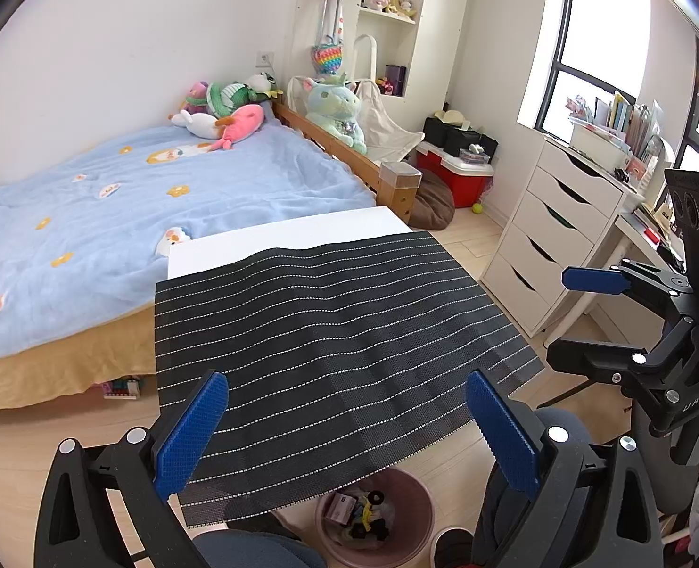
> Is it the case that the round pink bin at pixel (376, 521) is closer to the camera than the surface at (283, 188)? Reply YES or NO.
YES
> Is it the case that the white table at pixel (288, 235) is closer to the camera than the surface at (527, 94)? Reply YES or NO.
YES
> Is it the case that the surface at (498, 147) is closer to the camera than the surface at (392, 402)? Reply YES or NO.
NO
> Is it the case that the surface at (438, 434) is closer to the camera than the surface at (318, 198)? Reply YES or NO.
YES
